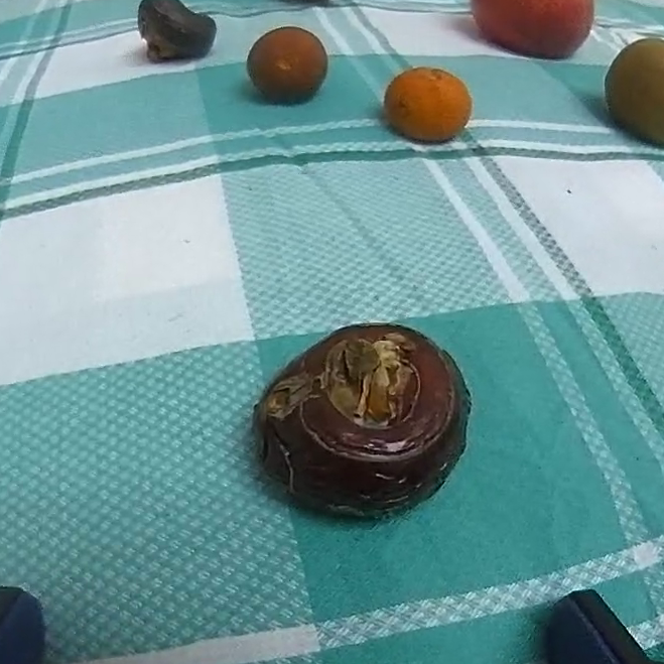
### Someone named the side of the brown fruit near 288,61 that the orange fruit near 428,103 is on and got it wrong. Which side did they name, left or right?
left

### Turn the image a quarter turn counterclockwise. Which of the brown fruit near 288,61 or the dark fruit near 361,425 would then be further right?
the dark fruit

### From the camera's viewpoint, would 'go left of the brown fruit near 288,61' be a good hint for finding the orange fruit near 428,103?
no

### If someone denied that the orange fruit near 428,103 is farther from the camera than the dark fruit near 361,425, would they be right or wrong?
wrong

